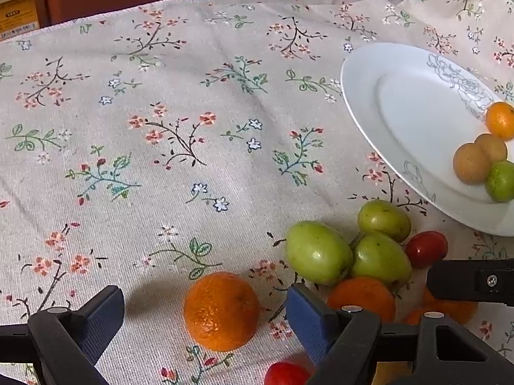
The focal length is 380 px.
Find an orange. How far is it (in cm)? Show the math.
Pixel: (222, 309)
Opposite edges: (209, 274), (234, 349)
Apparent size = √((234 - 209)² + (349 - 274)²) = 79 px
Actual size ≈ 3.3 cm
Depth = focal length · actual size / apparent size = 380 · 3.3 / 79 = 15.9 cm
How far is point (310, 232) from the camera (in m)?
0.17
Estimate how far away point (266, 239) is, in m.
0.19
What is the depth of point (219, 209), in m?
0.20
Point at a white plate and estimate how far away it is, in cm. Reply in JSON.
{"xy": [416, 103], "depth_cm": 26.8}
